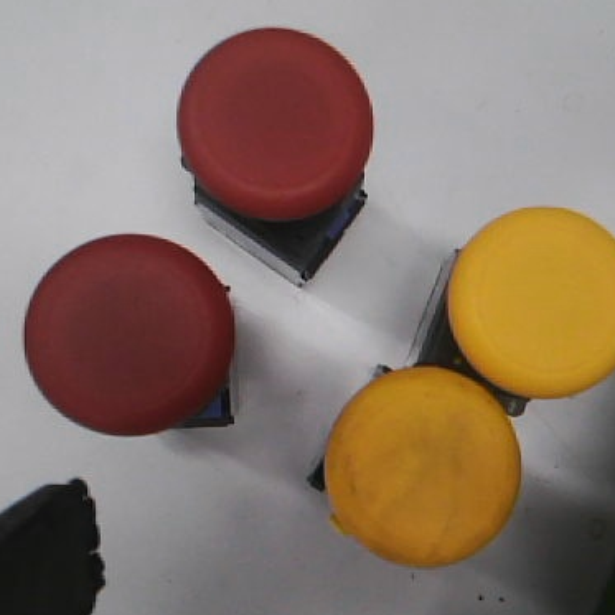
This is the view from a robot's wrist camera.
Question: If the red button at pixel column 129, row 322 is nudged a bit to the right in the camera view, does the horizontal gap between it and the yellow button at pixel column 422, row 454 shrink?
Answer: yes

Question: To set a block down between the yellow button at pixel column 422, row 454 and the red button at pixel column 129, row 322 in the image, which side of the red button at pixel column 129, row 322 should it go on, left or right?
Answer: right

